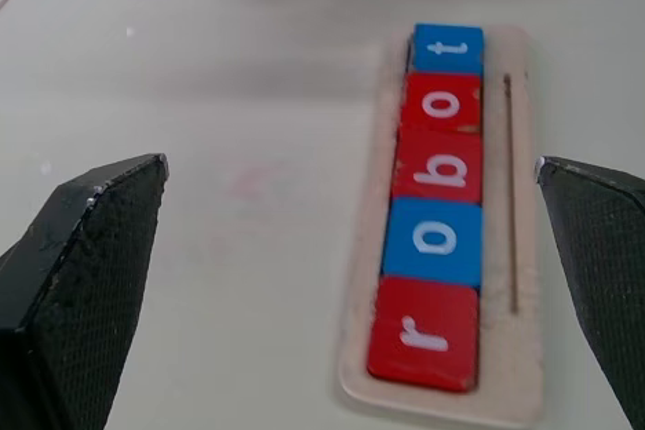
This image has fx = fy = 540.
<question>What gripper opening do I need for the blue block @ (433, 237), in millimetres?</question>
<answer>~32 millimetres.</answer>
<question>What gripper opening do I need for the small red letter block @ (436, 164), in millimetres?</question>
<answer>~32 millimetres.</answer>
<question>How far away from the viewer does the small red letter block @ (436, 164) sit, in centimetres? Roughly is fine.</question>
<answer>~20 centimetres.</answer>
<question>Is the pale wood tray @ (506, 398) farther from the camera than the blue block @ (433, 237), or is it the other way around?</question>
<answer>The blue block.</answer>
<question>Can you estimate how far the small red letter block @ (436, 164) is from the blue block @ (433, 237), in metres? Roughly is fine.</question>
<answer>~0.03 metres.</answer>
